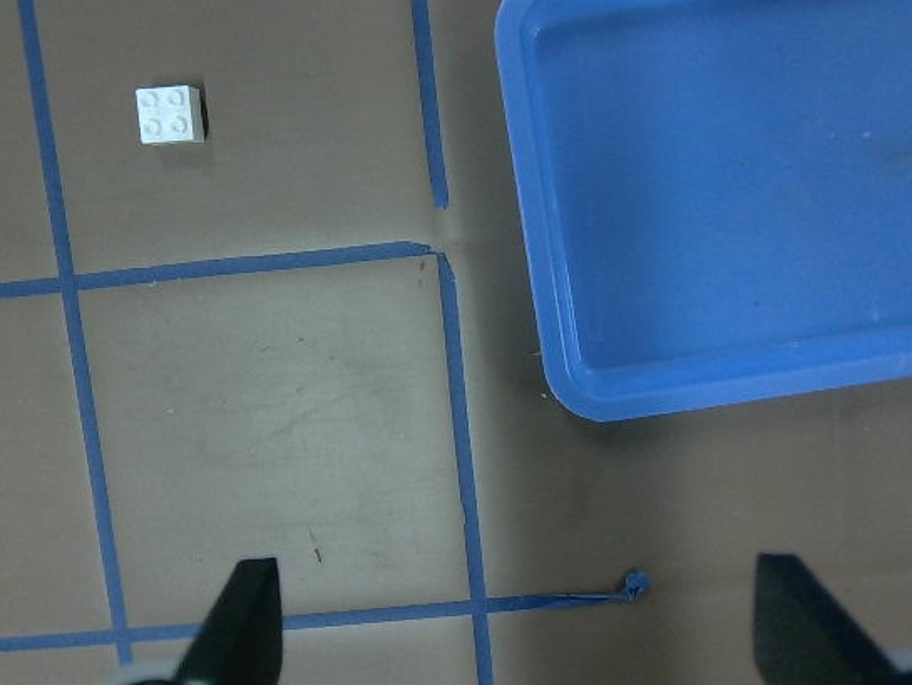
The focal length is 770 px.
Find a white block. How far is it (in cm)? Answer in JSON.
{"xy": [168, 111], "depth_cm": 47.2}
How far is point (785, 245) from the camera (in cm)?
48.2
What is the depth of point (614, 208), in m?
0.481
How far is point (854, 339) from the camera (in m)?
0.483
